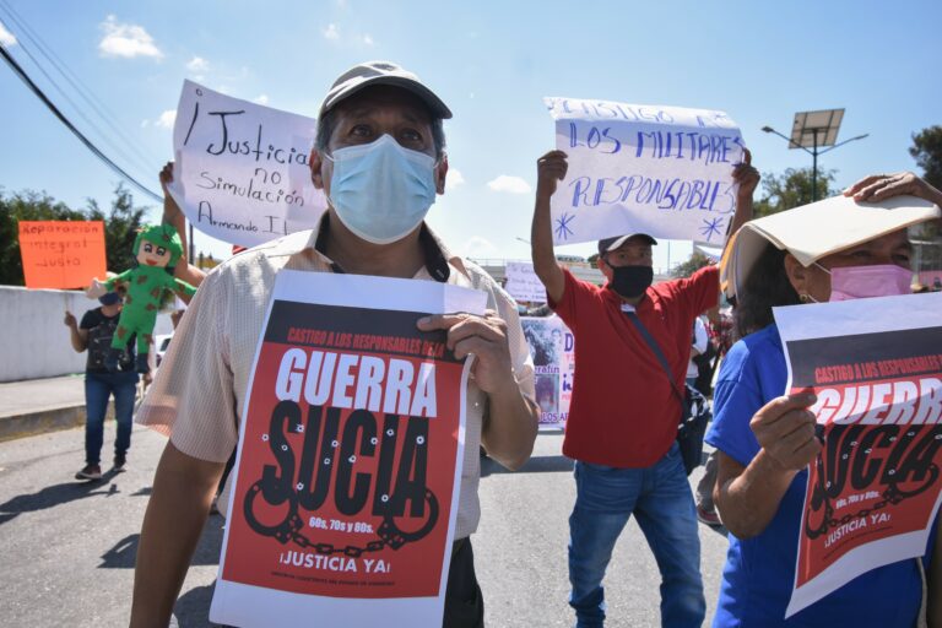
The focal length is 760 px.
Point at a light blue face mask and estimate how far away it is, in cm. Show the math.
Position in the image: (382, 189)
Edge pixels: (330, 183), (434, 195)
Size in the image = sqrt((434 - 330)^2 + (195 - 183)^2) = 105 px
Actual size ≈ 13.9 cm
Depth = focal length * actual size / size in the image = 760 * 13.9 / 105 = 100.6 cm
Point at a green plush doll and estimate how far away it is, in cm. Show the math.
Position in the image: (144, 290)
Edge pixels: (113, 372), (166, 225)
Size in the image = sqrt((166 - 113)^2 + (372 - 225)^2) = 156 px
Actual size ≈ 59.1 cm
Depth = focal length * actual size / size in the image = 760 * 59.1 / 156 = 287.9 cm
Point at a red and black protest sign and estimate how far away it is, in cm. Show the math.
Position in the image: (346, 455)
Edge pixels: (329, 595), (363, 310)
Size in the image = sqrt((363 - 329)^2 + (595 - 310)^2) = 287 px
Actual size ≈ 32.5 cm
Depth = focal length * actual size / size in the image = 760 * 32.5 / 287 = 86.1 cm
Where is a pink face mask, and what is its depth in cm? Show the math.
Position in the image: (869, 281)
Edge pixels: (830, 285), (911, 279)
Size in the image = sqrt((911 - 830)^2 + (285 - 279)^2) = 81 px
Actual size ≈ 10.2 cm
Depth = focal length * actual size / size in the image = 760 * 10.2 / 81 = 95.7 cm
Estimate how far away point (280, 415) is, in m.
0.860
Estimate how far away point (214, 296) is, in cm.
93.1
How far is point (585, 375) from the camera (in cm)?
180.8
